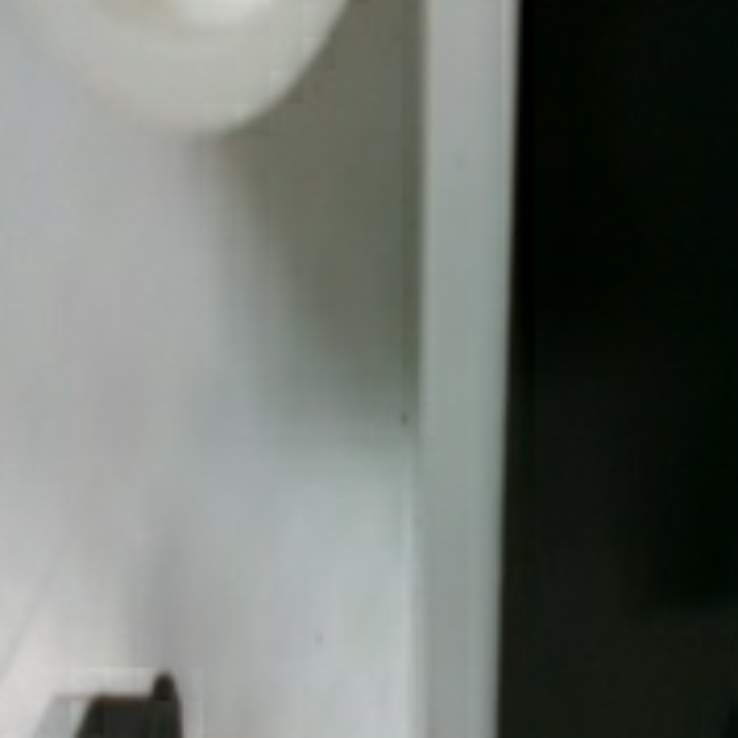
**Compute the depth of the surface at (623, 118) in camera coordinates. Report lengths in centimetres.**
Depth: 8.8 cm.

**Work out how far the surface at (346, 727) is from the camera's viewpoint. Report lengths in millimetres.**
The depth is 108 mm.

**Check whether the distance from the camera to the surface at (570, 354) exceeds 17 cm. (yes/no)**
no

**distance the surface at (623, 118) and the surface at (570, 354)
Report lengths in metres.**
~0.020 m

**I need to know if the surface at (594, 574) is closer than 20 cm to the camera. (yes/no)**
yes

